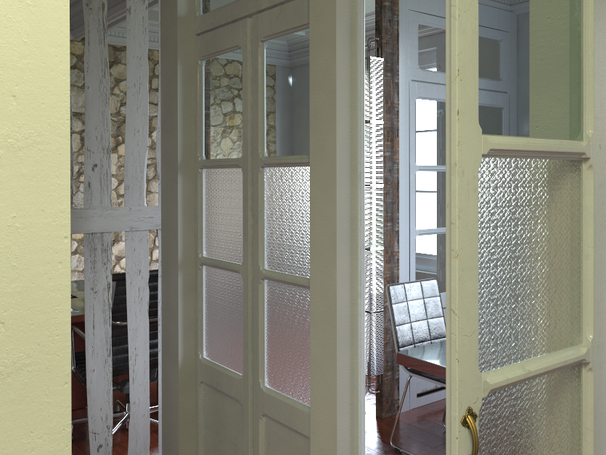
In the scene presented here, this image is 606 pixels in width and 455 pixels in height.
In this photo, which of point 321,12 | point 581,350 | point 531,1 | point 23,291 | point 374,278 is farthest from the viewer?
point 374,278

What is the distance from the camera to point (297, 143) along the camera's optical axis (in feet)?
7.52

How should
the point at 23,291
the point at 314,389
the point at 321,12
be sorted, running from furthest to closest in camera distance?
the point at 314,389 > the point at 321,12 > the point at 23,291

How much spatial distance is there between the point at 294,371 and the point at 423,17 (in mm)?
2778

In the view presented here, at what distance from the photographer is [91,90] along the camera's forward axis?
9.94 ft

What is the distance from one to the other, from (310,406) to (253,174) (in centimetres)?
90

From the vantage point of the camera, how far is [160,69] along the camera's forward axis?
10.6 feet

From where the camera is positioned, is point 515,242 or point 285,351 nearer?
point 515,242

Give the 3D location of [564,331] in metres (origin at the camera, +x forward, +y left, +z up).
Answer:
(1.33, -0.54, -0.21)

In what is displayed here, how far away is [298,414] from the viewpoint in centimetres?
234

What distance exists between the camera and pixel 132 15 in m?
3.12

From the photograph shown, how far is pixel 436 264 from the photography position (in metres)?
4.43

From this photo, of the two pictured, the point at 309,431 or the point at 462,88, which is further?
the point at 309,431

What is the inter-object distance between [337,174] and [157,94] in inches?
184

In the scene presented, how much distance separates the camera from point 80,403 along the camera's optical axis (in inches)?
174

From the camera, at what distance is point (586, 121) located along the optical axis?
134cm

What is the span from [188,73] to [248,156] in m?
0.60

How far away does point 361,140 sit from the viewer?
2.02 m

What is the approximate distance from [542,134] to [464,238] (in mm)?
320

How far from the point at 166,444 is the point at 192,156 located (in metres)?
1.33

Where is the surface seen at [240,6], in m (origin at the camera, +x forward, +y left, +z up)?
(2.53, 0.25, 0.88)

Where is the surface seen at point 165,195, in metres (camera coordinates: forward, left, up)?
(2.97, 0.63, 0.15)
